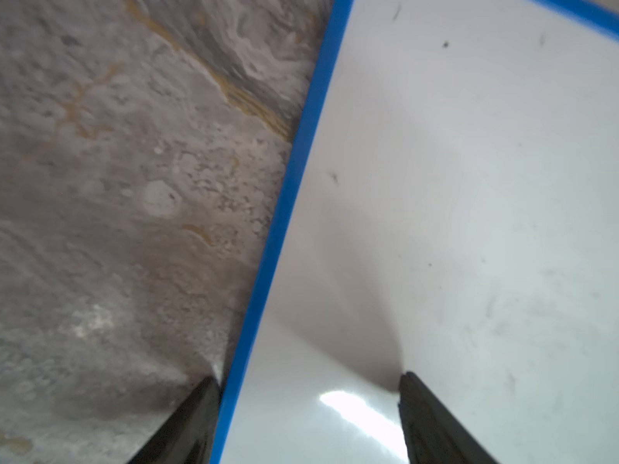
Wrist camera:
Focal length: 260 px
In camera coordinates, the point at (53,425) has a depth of 0.077m.
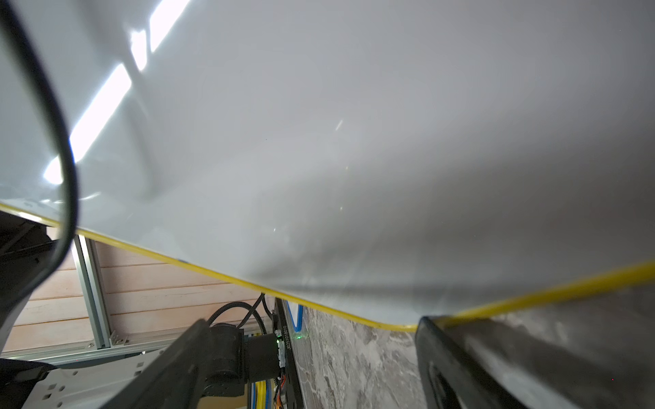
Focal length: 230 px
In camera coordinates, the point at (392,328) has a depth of 0.120m.
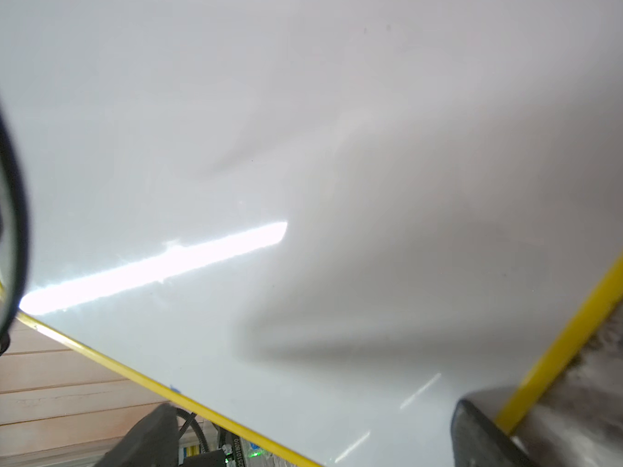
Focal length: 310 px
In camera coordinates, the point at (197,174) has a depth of 0.086m.
